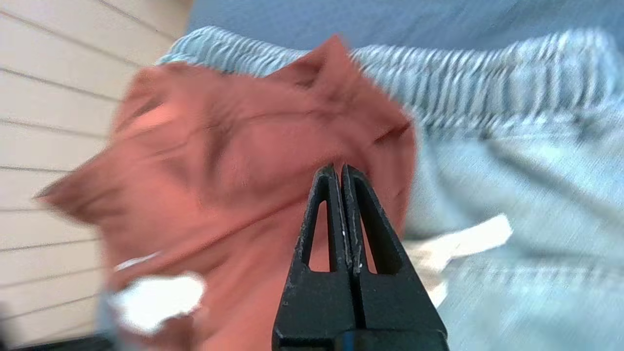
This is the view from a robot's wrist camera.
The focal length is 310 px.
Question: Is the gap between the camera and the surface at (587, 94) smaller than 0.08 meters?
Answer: no

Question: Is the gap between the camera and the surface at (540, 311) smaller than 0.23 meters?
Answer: yes

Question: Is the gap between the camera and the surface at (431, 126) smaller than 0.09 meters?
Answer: no

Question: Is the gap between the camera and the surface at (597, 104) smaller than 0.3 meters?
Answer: yes

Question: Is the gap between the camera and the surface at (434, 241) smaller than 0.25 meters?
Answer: yes

